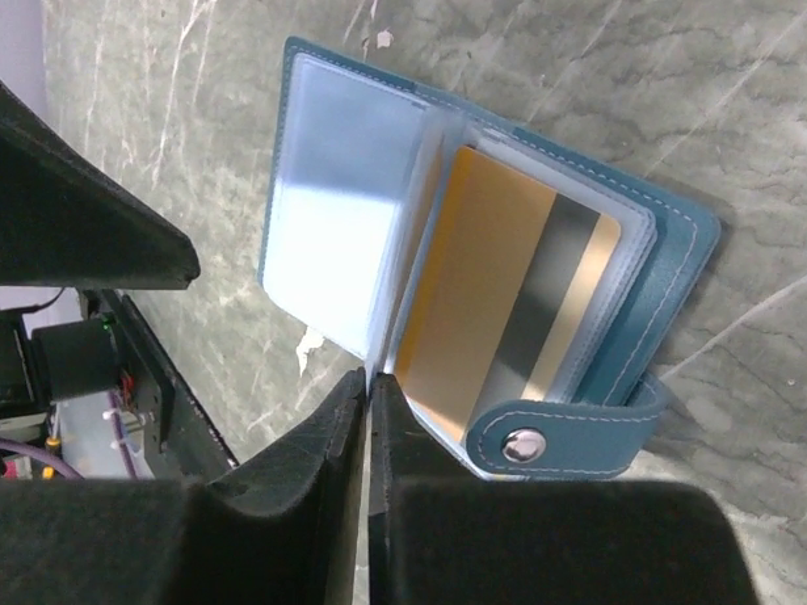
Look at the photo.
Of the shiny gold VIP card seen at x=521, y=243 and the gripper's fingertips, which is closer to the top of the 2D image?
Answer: The shiny gold VIP card seen at x=521, y=243 is closer to the top edge than the gripper's fingertips.
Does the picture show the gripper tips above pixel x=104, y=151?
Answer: No.
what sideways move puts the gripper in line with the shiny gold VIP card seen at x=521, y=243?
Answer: About 0.040 meters right.
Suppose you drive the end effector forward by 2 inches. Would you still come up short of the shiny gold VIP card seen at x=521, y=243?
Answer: No
